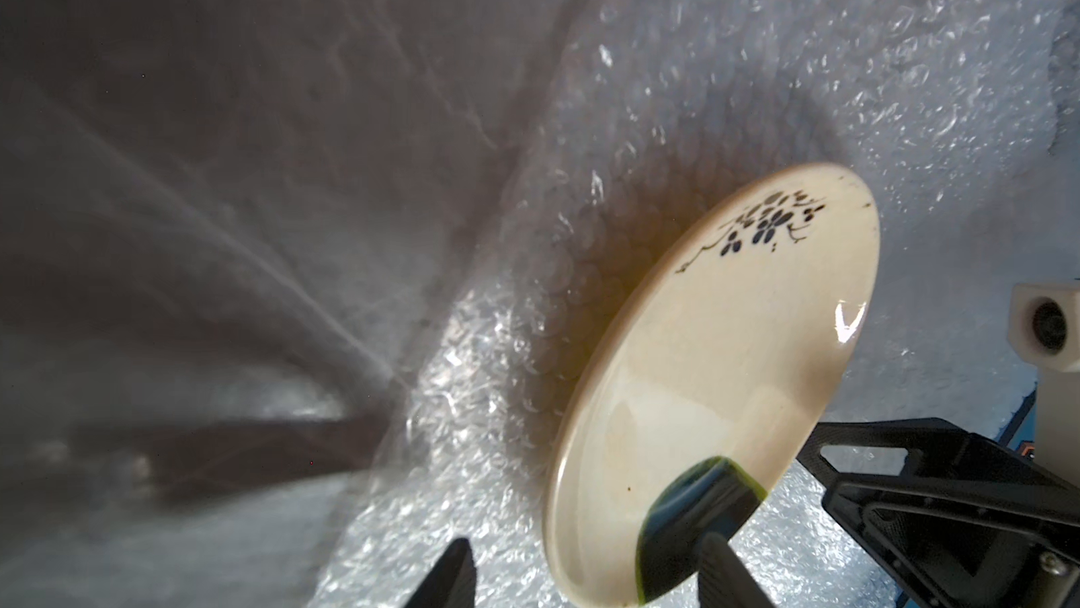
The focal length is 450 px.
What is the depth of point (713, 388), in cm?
16.3
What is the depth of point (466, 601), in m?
0.076
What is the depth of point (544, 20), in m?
0.079
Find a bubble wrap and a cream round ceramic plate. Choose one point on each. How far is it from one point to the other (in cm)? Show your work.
Bubble wrap: pixel (777, 39), depth ≈ 11.3 cm
Cream round ceramic plate: pixel (719, 361), depth ≈ 15.8 cm
Offset in the image plane ≈ 8.1 cm
Depth offset = 15.8 − 11.3 = 4.5 cm
Total distance = √(offset in the image plane² + depth offset²) = √(8.1² + 4.5²) = 9.3 cm
